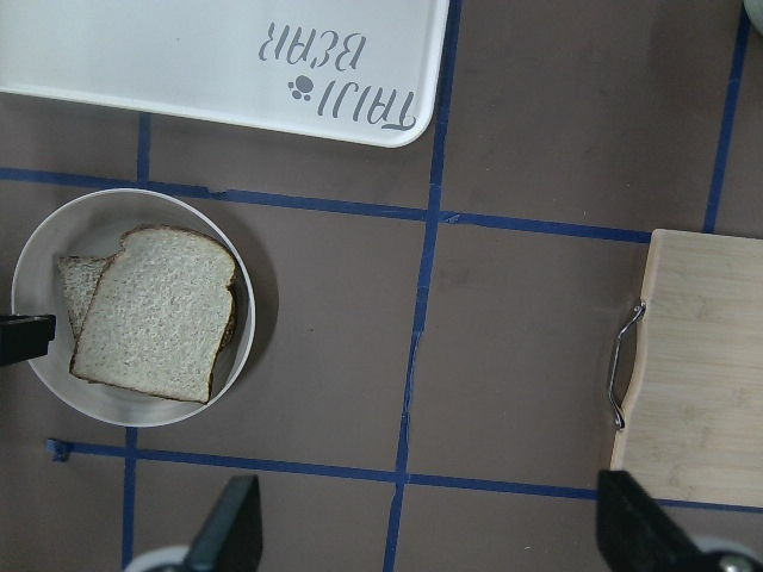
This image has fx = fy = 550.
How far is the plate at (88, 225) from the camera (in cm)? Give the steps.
Real size ≈ 19.7 cm
Edge pixels: (98, 192), (172, 423)
Size in pixels = √((172 - 98)² + (423 - 192)²) = 243 px
Distance = focal length · real size / size in pixels = 550 · 19.7 / 243 = 44.6 cm
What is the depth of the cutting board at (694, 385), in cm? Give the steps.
Real size ≈ 23.5 cm
Edge pixels: (685, 500), (708, 235)
Size in pixels = √((708 - 685)² + (500 - 235)²) = 266 px
Distance = focal length · real size / size in pixels = 550 · 23.5 / 266 = 48.6 cm
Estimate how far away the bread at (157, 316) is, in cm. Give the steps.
Real size ≈ 13.0 cm
Edge pixels: (136, 389), (184, 230)
Size in pixels = √((184 - 136)² + (389 - 230)²) = 166 px
Distance = focal length · real size / size in pixels = 550 · 13.0 / 166 = 43.1 cm
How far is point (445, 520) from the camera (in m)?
0.509
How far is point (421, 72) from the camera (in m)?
0.448
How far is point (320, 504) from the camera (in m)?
0.505
